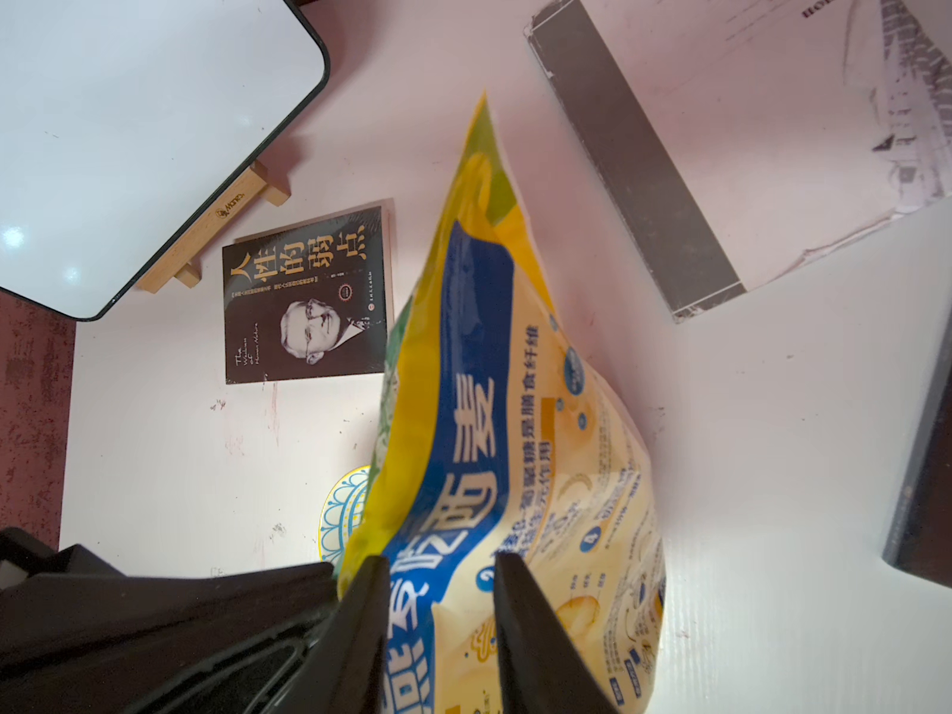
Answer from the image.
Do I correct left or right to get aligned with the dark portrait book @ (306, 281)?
left
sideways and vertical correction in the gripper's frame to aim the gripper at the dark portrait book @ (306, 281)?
0.135 metres to the left / 0.036 metres down
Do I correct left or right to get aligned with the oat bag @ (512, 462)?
right
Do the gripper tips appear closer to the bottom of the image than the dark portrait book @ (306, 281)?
yes
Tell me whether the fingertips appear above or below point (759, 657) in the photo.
above
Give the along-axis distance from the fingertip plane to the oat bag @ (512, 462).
0.020 metres
